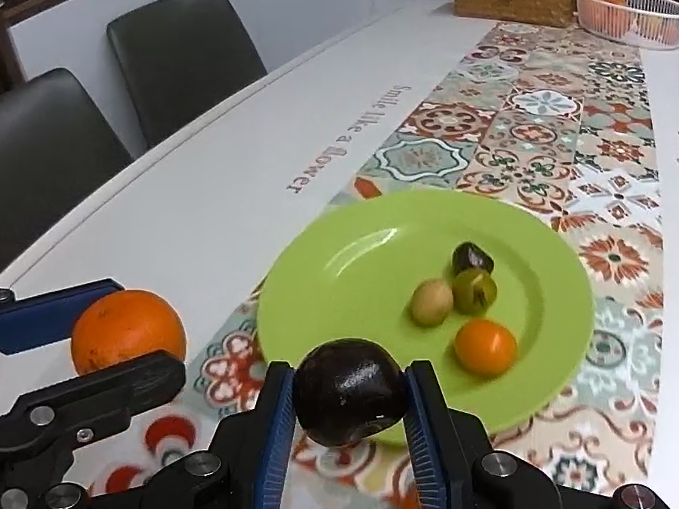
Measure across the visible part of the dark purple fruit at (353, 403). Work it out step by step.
Real size ~ 2.6 cm
Opposite edges: (323, 344), (371, 436)
Apparent size = sqrt((371 - 323)**2 + (436 - 344)**2) = 104 px
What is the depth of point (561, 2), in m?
0.795
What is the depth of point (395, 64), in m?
0.704
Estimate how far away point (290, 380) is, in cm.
11.3
